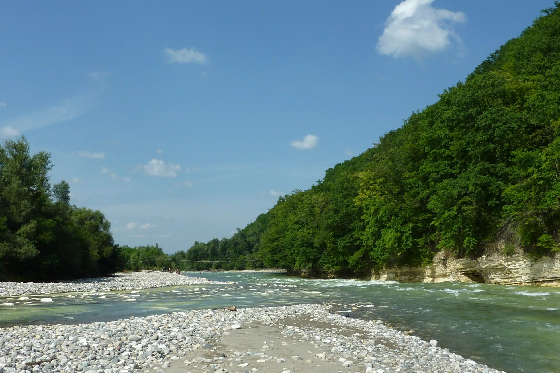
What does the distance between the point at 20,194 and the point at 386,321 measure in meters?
44.7

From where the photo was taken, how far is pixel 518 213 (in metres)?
31.0

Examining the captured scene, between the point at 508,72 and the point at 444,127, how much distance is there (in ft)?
32.8

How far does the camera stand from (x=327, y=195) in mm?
62055

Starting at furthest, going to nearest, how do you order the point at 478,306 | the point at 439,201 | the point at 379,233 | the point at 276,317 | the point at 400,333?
the point at 379,233 → the point at 439,201 → the point at 478,306 → the point at 276,317 → the point at 400,333

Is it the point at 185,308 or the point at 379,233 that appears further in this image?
the point at 379,233

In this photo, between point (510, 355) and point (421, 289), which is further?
point (421, 289)

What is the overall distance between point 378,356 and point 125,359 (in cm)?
540

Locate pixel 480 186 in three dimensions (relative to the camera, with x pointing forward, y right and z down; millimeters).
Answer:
(33971, 15525, 18)

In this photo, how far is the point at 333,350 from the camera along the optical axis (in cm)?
1005

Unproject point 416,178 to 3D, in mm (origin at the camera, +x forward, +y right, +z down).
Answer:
(42427, 13229, -726)

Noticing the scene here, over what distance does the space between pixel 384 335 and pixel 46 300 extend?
2051 centimetres

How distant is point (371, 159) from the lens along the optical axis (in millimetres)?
64561

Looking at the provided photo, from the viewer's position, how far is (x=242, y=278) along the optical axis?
63.8m

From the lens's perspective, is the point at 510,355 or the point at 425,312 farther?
the point at 425,312

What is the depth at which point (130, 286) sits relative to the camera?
123ft

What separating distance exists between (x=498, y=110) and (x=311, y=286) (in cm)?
2153

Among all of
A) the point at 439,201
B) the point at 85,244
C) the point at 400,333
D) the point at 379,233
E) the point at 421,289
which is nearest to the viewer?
the point at 400,333

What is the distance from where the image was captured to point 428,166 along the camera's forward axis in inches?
1561

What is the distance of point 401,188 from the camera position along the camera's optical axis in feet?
151

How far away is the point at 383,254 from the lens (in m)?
44.3

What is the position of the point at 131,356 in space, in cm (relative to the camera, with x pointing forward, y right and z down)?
(878, -309, 354)

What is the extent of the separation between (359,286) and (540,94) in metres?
21.3
